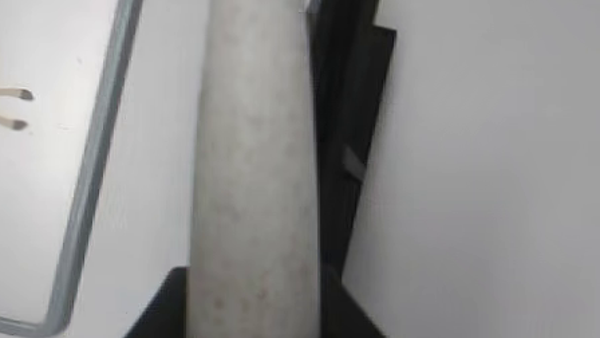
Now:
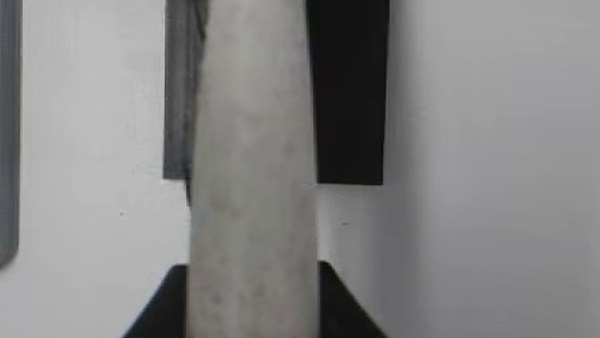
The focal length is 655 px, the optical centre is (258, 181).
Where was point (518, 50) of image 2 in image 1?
[435, 250]
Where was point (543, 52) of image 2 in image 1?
[450, 255]
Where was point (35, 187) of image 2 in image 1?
[92, 282]
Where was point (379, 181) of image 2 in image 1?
hidden
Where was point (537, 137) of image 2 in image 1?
[438, 309]
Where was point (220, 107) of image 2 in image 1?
moved
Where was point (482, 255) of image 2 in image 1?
out of view
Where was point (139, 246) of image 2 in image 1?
hidden
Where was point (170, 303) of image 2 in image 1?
on the gripper
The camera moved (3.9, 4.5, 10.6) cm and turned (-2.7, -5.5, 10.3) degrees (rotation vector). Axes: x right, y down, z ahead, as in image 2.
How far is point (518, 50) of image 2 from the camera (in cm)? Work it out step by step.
In image 1: (435, 250)
Lens distortion: small
Without the rotation = (435, 250) rotated by (2.7, 5.5, -10.3) degrees = (511, 181)
Parallax in y = 181 - 50 = 131 px
Pixels from centre = 181 - 181 = 0 px
Depth = (focal length * move down - pixels from centre * move ahead) / parallax = (655 * 4.5 - 0 * 10.6) / 131 = (2947.5 - 0) / 131 = 2947.5 / 131 = 22.5 cm
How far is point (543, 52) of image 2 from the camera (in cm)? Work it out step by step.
In image 1: (450, 255)
Lens distortion: small
Without the rotation = (450, 255) rotated by (2.7, 5.5, -10.3) degrees = (527, 184)
Parallax in y = 184 - 52 = 132 px
Pixels from centre = 184 - 181 = 3 px
Depth = (focal length * move down - pixels from centre * move ahead) / parallax = (655 * 4.5 - 3 * 10.6) / 132 = (2947.5 - 31.8) / 132 = 2915.7 / 132 = 22.1 cm
